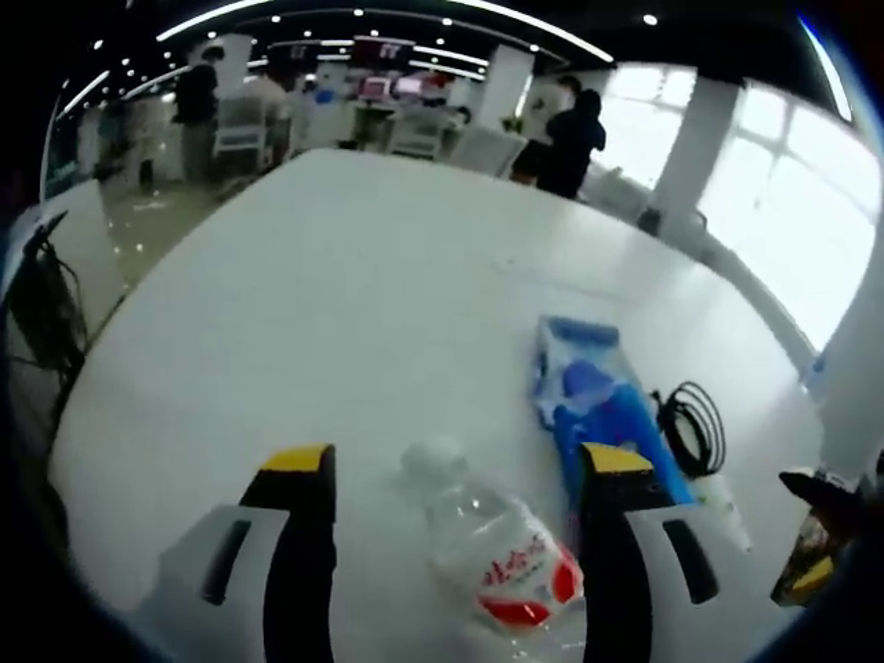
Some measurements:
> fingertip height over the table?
~5.8 cm.
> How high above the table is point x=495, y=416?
~0.0 cm.
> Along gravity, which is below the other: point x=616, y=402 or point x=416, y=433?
Point x=416, y=433.
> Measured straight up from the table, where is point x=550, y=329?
~1.5 cm.
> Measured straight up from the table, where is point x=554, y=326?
~1.8 cm.
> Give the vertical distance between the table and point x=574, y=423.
~3.2 cm.
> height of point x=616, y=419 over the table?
~4.4 cm.
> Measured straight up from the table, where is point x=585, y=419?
~3.3 cm.
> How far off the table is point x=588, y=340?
~1.7 cm.
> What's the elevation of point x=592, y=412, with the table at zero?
~3.5 cm.
